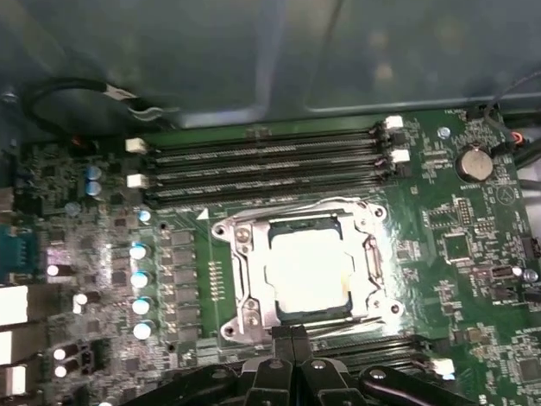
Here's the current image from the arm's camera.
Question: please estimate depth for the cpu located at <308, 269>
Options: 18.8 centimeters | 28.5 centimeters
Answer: 18.8 centimeters

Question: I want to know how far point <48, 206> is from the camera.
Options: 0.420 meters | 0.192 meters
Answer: 0.192 meters

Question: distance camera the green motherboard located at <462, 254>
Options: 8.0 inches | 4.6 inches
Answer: 8.0 inches

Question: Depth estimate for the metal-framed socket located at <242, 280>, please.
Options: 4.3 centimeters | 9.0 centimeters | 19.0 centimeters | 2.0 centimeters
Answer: 19.0 centimeters

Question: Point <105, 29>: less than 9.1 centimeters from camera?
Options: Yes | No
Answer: No

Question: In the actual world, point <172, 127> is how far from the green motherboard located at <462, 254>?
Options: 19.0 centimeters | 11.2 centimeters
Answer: 19.0 centimeters

